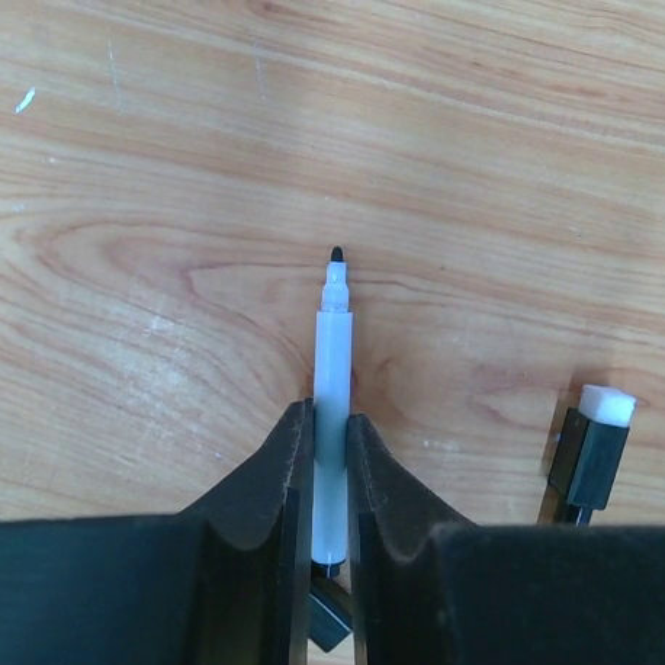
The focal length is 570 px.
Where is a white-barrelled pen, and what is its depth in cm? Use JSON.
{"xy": [333, 320], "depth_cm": 14.1}
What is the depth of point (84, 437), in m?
0.152
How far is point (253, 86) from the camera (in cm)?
14.0
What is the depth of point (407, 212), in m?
0.145
